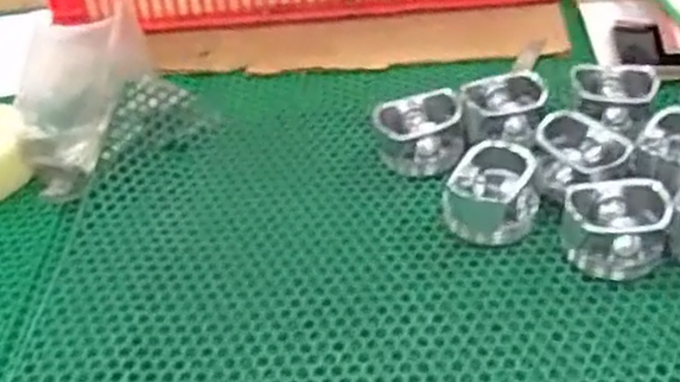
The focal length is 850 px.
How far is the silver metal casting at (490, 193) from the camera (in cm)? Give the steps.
Endpoints: (490, 140), (490, 247)
Physical span: about 8.6 cm
Apparent span = 247 - 140 = 107 px
Depth = focal length * physical span / apparent span = 850 * 8.6 / 107 = 68.3 cm
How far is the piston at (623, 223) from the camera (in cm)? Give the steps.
Endpoints: (560, 225), (669, 225)
Physical span: about 8.3 cm
Apparent span = 669 - 560 = 109 px
Depth = focal length * physical span / apparent span = 850 * 8.3 / 109 = 64.7 cm
